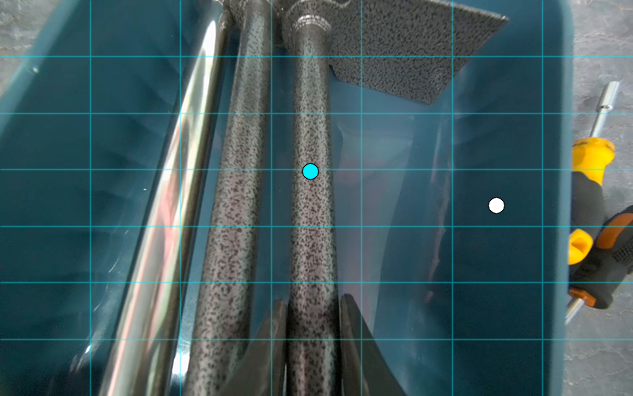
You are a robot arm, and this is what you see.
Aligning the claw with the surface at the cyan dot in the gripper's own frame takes 2mm left and 48mm up.
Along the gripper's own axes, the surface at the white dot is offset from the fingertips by 114mm right, 20mm up and 58mm forward.
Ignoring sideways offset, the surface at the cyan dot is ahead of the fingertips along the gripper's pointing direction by 39mm.
